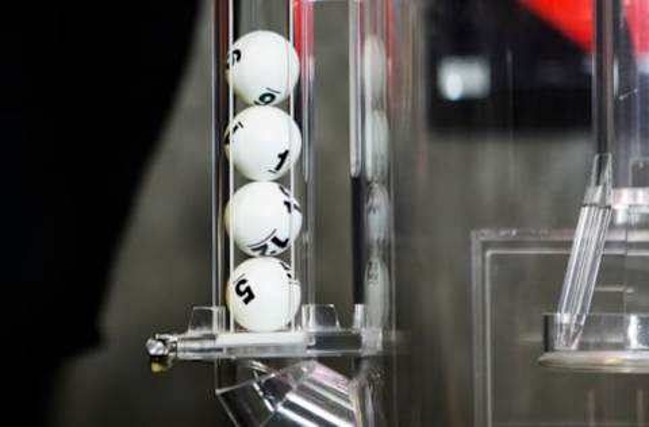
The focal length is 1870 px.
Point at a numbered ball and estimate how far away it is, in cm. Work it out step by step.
Location: (262, 219)
Edges: (226, 206), (299, 231)
Span in pixels = sqrt((299 - 226)^2 + (231 - 206)^2) = 77 px
Real span ≈ 4.0 cm
Depth = focal length * real span / span in pixels = 1870 * 4.0 / 77 = 97.1 cm
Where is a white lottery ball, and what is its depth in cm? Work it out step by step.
Location: (262, 142)
Edges: (233, 120), (292, 165)
Span in pixels = sqrt((292 - 233)^2 + (165 - 120)^2) = 74 px
Real span ≈ 3.9 cm
Depth = focal length * real span / span in pixels = 1870 * 3.9 / 74 = 98.6 cm
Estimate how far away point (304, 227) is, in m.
0.989
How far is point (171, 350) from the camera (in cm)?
97.3
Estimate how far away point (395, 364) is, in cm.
91.3
